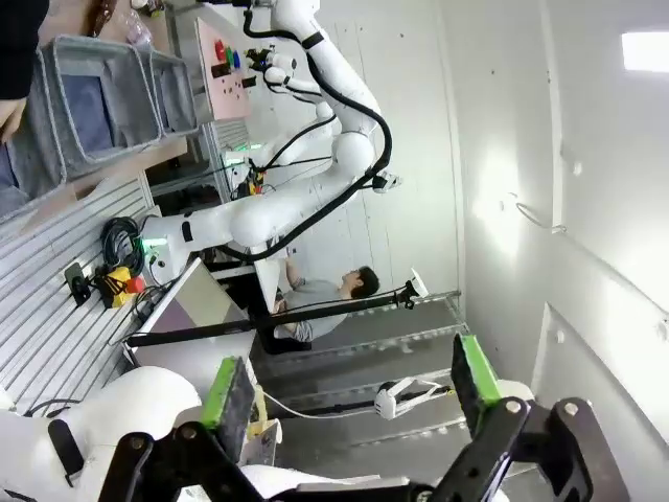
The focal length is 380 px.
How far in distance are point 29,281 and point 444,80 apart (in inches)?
150.83

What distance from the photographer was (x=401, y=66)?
11.194 ft

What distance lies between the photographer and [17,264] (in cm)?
50.7

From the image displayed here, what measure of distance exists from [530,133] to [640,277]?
1270mm

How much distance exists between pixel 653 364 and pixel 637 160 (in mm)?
984

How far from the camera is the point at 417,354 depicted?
12.158 feet

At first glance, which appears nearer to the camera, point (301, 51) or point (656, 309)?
point (656, 309)

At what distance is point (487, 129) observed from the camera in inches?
114.92

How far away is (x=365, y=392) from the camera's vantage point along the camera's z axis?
3.447 metres

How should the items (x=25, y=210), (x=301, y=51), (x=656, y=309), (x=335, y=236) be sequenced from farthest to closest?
(x=335, y=236) > (x=301, y=51) > (x=656, y=309) > (x=25, y=210)

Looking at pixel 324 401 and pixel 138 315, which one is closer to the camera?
pixel 138 315

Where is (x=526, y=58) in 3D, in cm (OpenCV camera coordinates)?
(123.9, -129.7, 201.4)

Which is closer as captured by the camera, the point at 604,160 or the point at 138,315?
the point at 138,315

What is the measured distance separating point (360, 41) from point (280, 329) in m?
2.789

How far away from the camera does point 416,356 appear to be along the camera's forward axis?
145.37 inches

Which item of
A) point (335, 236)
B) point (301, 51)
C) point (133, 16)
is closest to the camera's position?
point (133, 16)

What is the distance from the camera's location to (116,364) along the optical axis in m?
0.773

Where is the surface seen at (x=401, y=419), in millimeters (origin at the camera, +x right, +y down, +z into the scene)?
(561, 1388, 2999)

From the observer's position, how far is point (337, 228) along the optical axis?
13.514 feet

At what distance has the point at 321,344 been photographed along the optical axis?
411.7 cm

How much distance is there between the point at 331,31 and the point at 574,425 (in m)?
3.890

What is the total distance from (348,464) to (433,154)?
3067mm

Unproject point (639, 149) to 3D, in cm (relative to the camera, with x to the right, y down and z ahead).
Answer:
(137.0, -48.8, 126.9)
